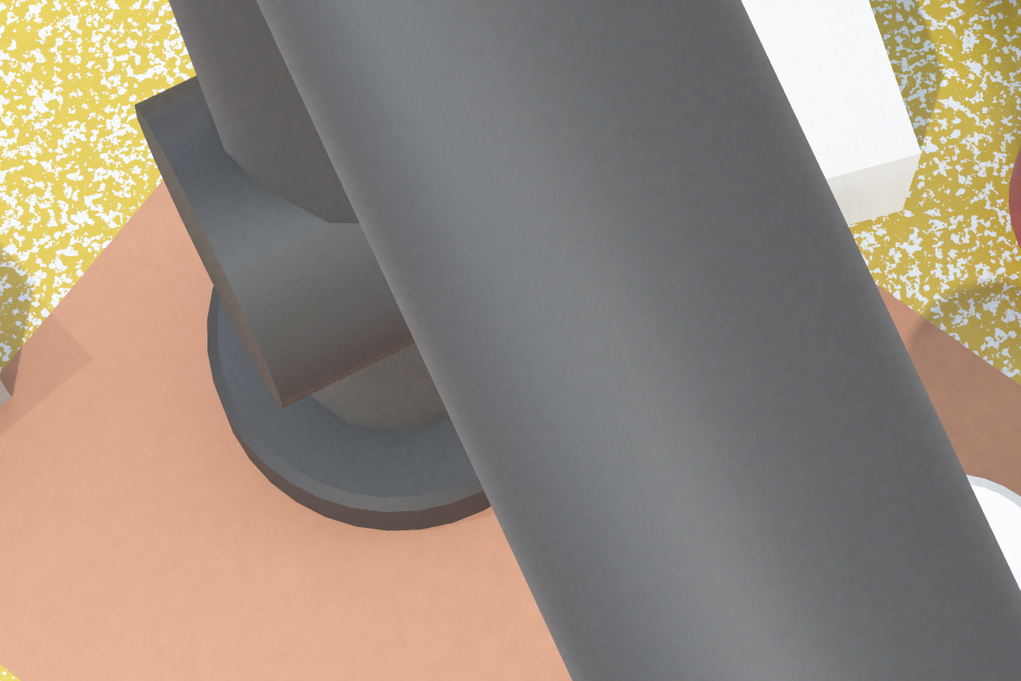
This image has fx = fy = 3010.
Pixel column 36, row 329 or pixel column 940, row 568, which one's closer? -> pixel column 940, row 568
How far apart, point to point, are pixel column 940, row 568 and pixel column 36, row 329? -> about 62.8 centimetres
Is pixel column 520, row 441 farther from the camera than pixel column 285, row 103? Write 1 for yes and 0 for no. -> 0
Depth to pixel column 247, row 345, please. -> about 90.6 centimetres
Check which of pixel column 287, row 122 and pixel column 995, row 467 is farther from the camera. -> pixel column 995, row 467
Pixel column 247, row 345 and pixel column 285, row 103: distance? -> about 13.3 centimetres
